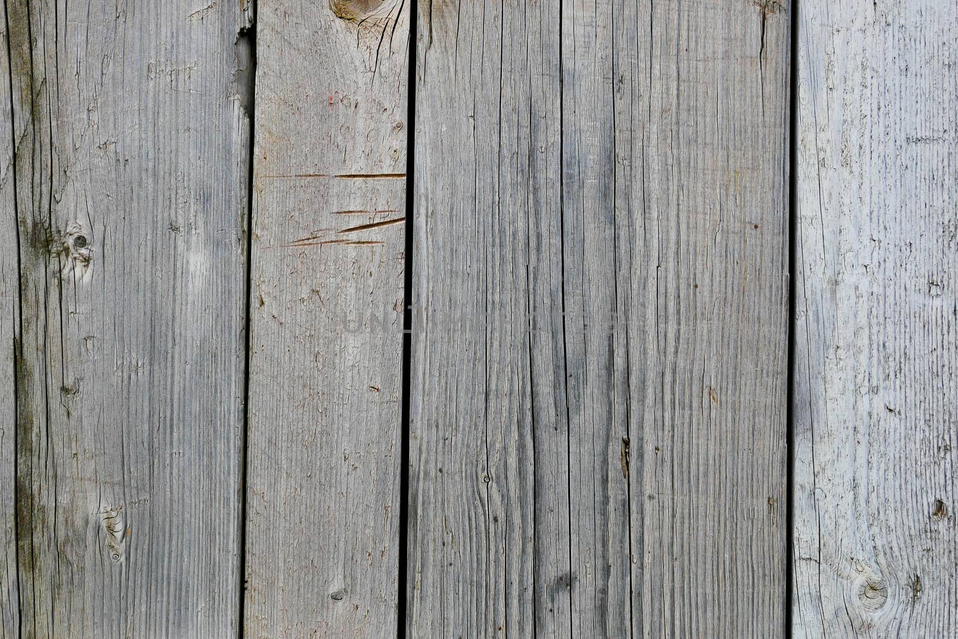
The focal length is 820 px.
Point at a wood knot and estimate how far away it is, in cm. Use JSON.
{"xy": [76, 253], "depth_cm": 36.4}
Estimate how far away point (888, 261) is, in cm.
34.9
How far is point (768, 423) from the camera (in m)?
0.355
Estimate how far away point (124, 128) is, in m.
0.364
